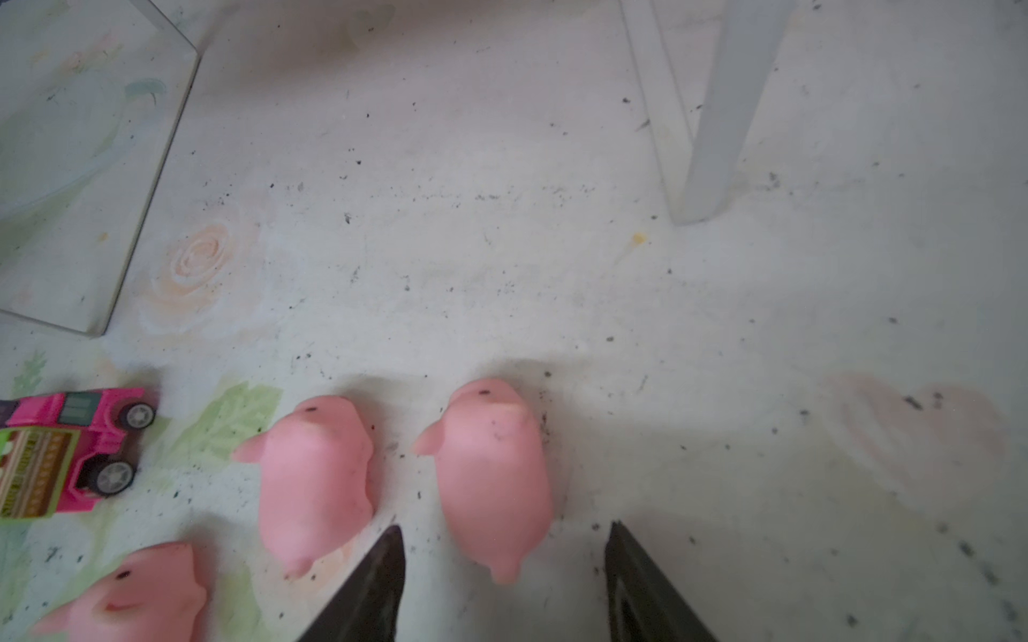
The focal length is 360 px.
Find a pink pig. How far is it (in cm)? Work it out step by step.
Location: (312, 453)
Endpoints: (274, 424), (352, 538)
Apparent size = √((352 − 274)² + (538 − 424)²) = 138 px
Real size ≈ 4.0 cm
Distance from the camera = focal length × real size ÷ apparent size = 360 × 4.0 ÷ 138 = 10.4 cm
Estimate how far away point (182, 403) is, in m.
0.157
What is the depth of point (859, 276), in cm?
10.5
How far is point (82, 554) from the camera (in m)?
0.146
